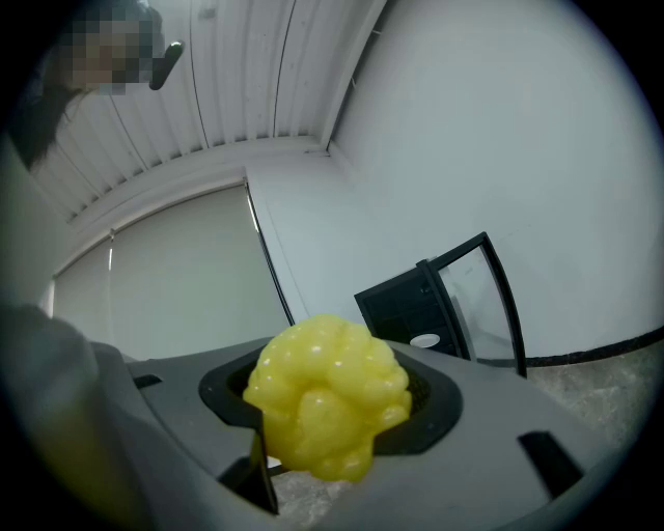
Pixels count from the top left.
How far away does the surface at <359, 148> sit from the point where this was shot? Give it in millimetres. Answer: Approximately 1332 millimetres
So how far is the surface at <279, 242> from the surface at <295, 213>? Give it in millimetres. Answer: Approximately 307 millimetres
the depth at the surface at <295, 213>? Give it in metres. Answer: Approximately 1.29 metres
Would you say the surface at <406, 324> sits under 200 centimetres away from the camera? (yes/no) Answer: Yes
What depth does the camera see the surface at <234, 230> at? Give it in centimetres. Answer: Approximately 128 centimetres
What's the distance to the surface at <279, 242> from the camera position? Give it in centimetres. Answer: Approximately 116 centimetres
